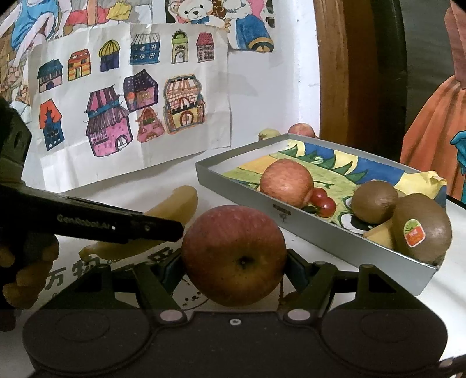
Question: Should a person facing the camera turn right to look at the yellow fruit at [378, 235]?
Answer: no

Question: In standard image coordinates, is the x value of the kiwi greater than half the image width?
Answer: yes

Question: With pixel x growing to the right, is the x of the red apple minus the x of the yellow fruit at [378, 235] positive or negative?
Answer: negative

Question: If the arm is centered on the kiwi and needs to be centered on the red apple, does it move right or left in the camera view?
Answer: left

